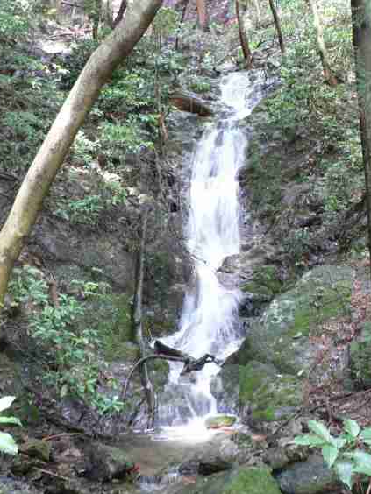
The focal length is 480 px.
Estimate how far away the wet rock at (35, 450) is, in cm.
478.1
